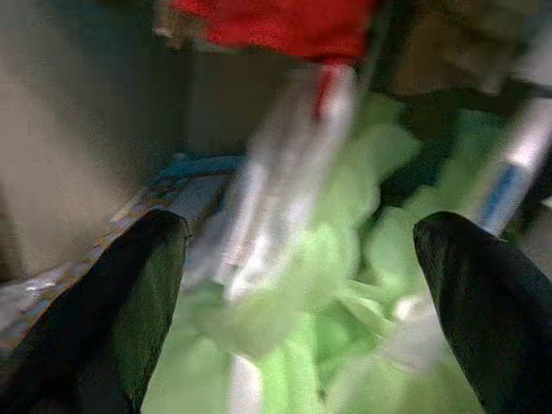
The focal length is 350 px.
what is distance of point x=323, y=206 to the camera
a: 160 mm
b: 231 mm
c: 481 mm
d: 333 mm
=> b: 231 mm
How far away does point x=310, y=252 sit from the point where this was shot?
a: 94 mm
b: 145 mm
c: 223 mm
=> c: 223 mm
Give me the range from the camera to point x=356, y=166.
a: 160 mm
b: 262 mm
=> b: 262 mm
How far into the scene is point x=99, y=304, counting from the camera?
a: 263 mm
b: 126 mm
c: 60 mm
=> c: 60 mm
